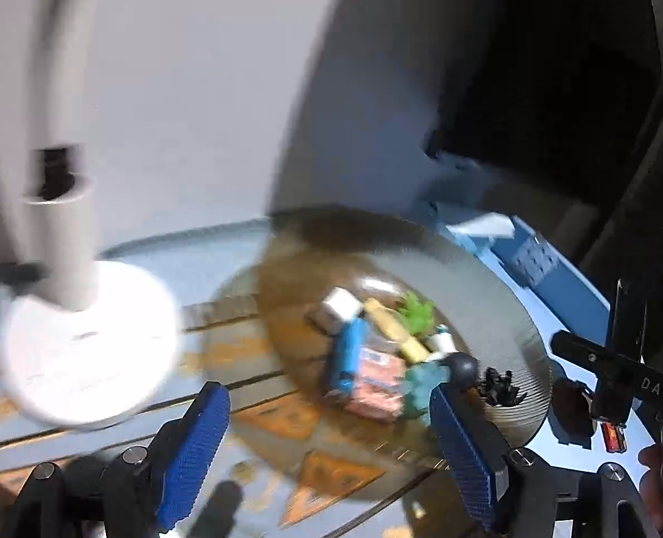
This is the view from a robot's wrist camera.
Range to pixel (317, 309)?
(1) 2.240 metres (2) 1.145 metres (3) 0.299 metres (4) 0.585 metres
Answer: 3
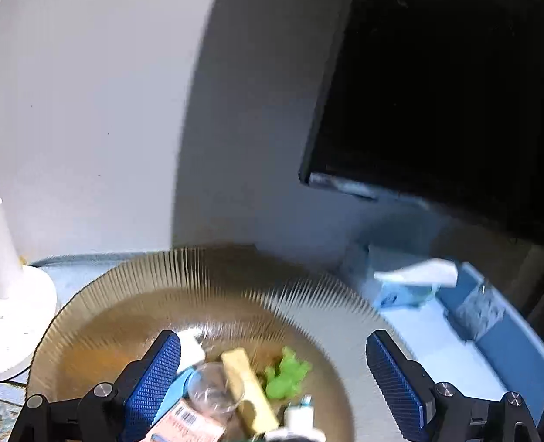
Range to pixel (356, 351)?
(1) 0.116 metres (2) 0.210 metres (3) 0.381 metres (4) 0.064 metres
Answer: 2
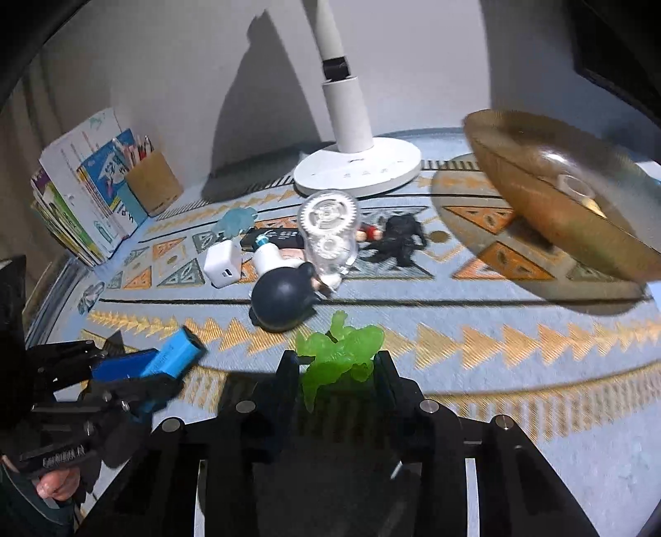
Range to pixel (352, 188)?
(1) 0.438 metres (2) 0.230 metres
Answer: 2
